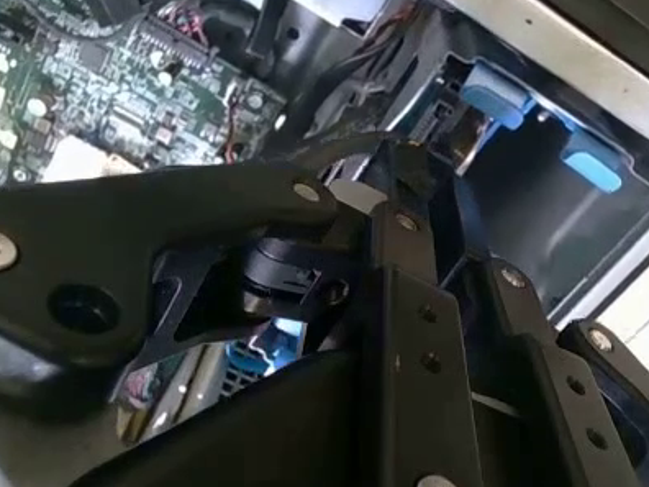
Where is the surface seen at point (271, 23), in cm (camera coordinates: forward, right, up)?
(21.0, -1.7, 7.1)

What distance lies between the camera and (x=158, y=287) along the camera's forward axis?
95mm

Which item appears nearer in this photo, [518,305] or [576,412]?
[576,412]

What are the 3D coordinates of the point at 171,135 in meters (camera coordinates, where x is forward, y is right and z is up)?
(0.318, -0.072, 0.052)

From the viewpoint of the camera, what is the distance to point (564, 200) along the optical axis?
21.3 cm

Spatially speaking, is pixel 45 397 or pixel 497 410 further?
pixel 497 410

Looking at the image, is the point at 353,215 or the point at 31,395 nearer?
the point at 31,395

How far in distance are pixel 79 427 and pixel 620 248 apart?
0.14 metres

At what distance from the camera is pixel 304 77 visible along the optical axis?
30.8 cm

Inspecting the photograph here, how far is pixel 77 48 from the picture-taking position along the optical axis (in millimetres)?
302

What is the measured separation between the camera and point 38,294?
0.230ft

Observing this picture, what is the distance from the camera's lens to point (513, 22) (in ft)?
0.43

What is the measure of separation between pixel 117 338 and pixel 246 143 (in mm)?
253

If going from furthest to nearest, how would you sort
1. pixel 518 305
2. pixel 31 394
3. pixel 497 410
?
pixel 518 305 → pixel 497 410 → pixel 31 394

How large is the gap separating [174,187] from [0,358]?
0.118 ft

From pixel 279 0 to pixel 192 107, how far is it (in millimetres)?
117

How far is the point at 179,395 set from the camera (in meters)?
0.32

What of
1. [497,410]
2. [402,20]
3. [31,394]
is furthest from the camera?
[402,20]

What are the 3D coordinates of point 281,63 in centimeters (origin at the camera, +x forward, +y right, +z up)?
(30.4, -2.0, 8.4)

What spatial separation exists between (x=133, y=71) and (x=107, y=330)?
25.7 centimetres

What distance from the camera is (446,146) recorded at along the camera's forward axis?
0.17 metres

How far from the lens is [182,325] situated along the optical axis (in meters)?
0.10

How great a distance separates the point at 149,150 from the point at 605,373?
264mm
